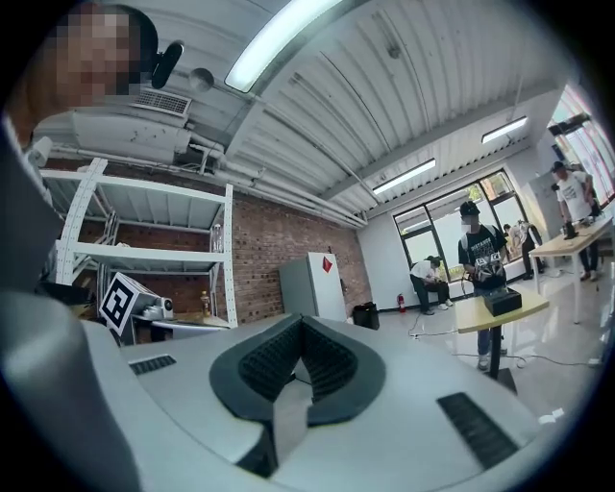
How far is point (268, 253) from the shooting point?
1.76 metres

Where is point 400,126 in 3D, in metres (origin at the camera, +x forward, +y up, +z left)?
(1.355, 1.509, -1.204)

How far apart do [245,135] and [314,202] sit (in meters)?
1.43

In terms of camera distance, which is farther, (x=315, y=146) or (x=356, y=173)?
(x=356, y=173)

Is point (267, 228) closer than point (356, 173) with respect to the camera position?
Yes

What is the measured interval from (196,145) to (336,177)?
199.2 cm

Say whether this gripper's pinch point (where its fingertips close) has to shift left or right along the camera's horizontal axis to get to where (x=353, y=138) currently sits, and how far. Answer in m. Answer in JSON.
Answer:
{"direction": "right", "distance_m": 0.612}

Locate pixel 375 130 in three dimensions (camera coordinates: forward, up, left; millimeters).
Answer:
(1439, 1430, -868)

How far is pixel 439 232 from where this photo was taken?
8.474 ft

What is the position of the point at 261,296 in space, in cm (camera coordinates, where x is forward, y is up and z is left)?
(153.0, -57.0, 48.1)

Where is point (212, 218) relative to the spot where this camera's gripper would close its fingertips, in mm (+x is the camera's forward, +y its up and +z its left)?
(979, 272, 761)

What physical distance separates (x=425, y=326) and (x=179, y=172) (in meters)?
3.69

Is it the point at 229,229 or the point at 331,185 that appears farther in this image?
the point at 331,185

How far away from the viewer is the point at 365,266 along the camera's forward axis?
3.58 metres

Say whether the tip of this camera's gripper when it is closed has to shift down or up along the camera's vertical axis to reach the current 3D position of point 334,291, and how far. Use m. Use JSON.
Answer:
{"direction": "down", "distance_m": 0.449}

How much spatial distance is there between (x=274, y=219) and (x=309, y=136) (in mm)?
1149

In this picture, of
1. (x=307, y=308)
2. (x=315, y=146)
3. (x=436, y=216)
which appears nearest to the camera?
(x=307, y=308)

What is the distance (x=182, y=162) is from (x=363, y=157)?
2.31 metres

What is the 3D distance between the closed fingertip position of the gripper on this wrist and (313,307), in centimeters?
130.0

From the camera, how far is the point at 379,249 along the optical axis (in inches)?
133.19

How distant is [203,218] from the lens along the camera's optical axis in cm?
105.2

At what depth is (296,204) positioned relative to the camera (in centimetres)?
216.1

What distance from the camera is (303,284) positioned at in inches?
55.70

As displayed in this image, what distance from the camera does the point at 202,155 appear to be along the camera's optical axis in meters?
1.12

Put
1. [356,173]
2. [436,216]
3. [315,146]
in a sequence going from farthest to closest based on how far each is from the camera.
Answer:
[436,216] > [356,173] > [315,146]

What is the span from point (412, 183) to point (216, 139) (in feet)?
11.53

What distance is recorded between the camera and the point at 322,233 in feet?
8.79
